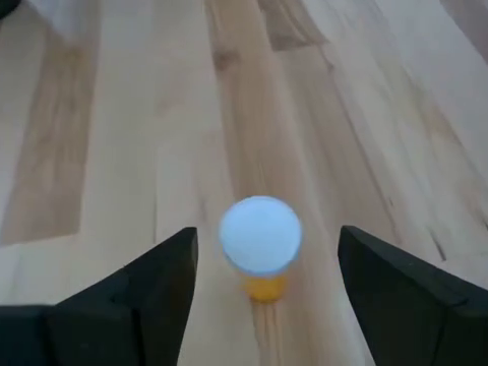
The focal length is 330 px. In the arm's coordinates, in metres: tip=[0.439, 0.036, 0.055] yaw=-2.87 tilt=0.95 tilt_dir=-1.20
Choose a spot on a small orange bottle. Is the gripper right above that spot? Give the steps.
Small orange bottle: pixel (260, 230)
Where the gripper would land: (272, 241)
Gap right in the picture ~ -0.003 m
Gap up in the picture ~ 0.001 m
Picture right, in the arm's axes = (cos(yaw), sin(yaw)) = (cos(-2.87), sin(-2.87)) = (-0.963, -0.268)
Picture up, in the arm's axes = (-sin(yaw), cos(yaw)) = (0.268, -0.963)
Move = gap right * picture right + gap up * picture up = -0.003 * (-0.963, -0.268) + 0.001 * (0.268, -0.963) = (0.003, 0.000) m
Goal = tip + move = (0.439, 0.036) + (0.003, 0.000) = (0.442, 0.036) m
Length of the move = sqrt(0.003**2 + 0.000**2) = 0.003 m
Lined up (within 0.02 m)? 0.003 < 0.02, so yes
